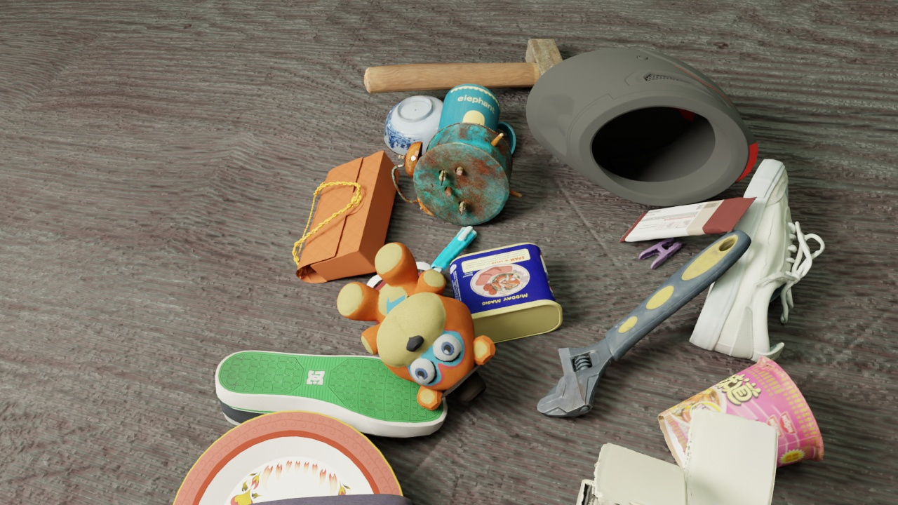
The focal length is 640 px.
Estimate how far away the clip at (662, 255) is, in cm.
75.4
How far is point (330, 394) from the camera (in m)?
0.636
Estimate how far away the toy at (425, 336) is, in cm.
65.7
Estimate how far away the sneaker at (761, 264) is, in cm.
68.6
